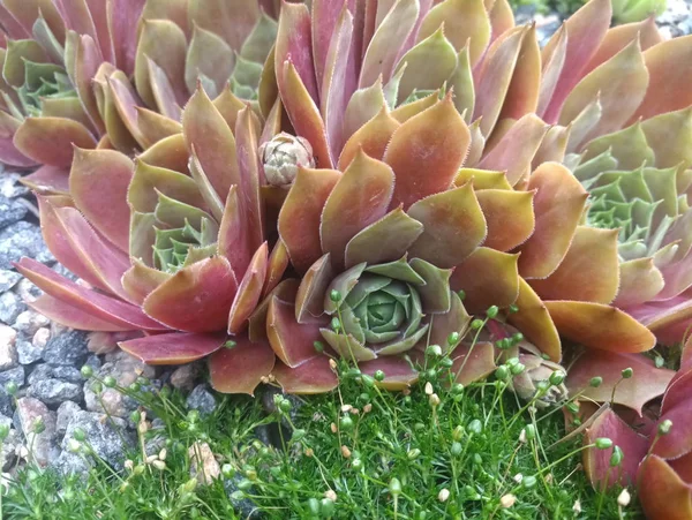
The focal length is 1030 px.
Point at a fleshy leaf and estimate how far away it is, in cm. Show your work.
Location: (354, 204)
Opposite edges: (326, 251), (380, 161)
Apparent span = √((380 − 326)² + (251 − 161)²) = 105 px
Real span ≈ 2.7 cm
Depth = focal length × real span ÷ apparent span = 1030 × 2.7 ÷ 105 = 26.5 cm
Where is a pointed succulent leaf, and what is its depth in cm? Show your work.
Location: (435, 157)
Opposite edges: (393, 208), (451, 98)
Apparent span = √((451 − 393)² + (208 − 98)²) = 124 px
Real span ≈ 3.2 cm
Depth = focal length × real span ÷ apparent span = 1030 × 3.2 ÷ 124 = 26.6 cm
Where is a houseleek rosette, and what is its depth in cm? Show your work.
Location: (167, 247)
Opposite edges: (181, 362), (197, 90)
Apparent span = √((197 − 181)² + (362 − 90)²) = 272 px
Real span ≈ 7.5 cm
Depth = focal length × real span ÷ apparent span = 1030 × 7.5 ÷ 272 = 28.4 cm
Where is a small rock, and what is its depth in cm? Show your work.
Location: (97, 439)
Opposite edges: (53, 464), (132, 432)
Apparent span = √((132 − 53)² + (464 − 432)²) = 85 px
Real span ≈ 2.3 cm
Depth = focal length × real span ÷ apparent span = 1030 × 2.3 ÷ 85 = 27.9 cm
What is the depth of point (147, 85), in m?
0.327
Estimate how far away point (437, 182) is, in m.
0.274
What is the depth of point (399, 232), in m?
0.274
